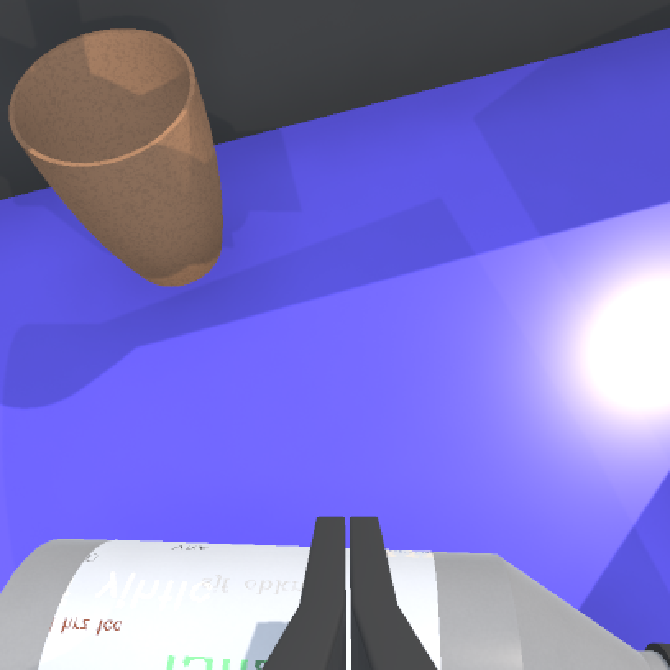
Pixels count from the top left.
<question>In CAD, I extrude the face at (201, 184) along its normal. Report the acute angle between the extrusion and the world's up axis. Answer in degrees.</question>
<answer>86 degrees</answer>
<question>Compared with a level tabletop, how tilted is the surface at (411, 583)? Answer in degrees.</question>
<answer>43 degrees</answer>
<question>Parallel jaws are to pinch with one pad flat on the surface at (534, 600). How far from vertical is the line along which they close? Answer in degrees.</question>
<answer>54 degrees</answer>
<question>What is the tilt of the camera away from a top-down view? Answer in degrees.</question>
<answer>28 degrees</answer>
